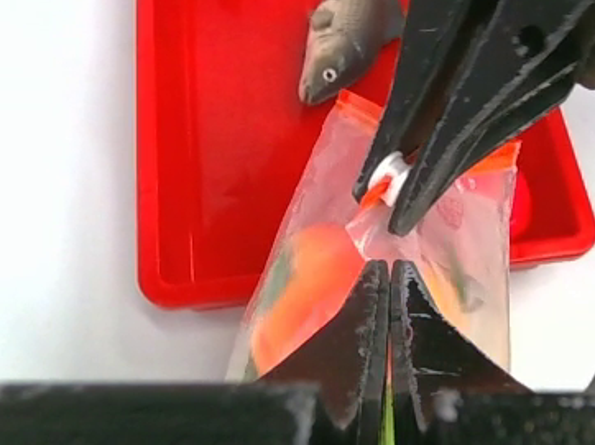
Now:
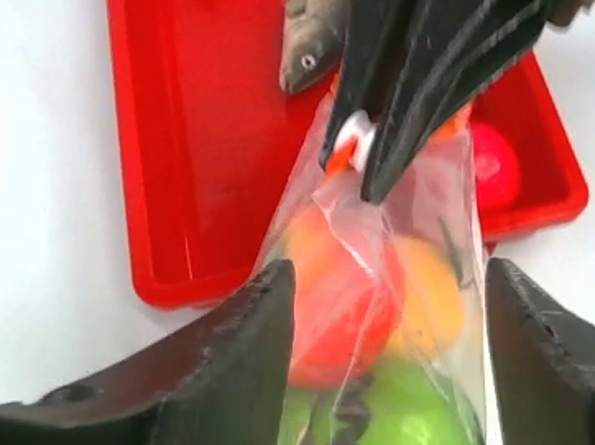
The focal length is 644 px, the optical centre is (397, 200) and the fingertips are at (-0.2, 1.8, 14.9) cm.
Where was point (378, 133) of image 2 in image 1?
[411, 174]
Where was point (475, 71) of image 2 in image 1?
[506, 122]
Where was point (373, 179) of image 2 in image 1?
[402, 215]
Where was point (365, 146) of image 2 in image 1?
[398, 185]
